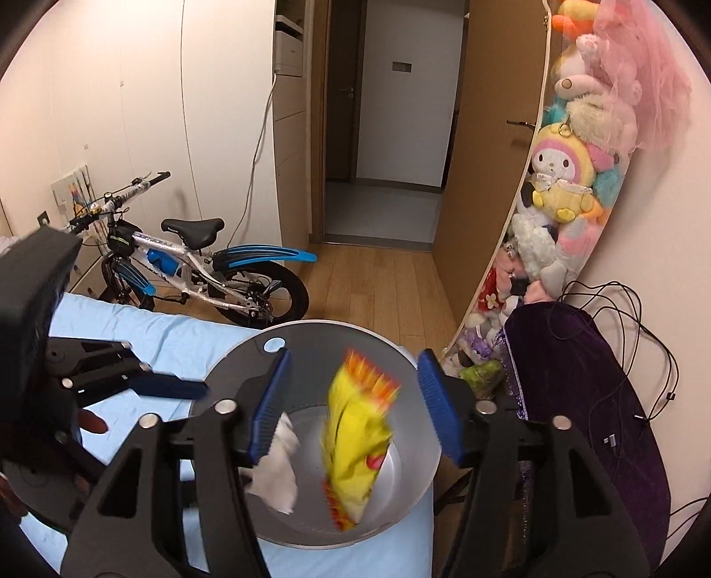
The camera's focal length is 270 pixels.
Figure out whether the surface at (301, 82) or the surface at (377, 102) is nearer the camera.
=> the surface at (301, 82)
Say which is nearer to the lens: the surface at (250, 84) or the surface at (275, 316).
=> the surface at (250, 84)
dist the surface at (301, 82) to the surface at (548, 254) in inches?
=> 50.1 in
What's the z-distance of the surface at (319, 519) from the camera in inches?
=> 11.6 in
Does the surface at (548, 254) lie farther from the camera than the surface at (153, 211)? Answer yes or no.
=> no
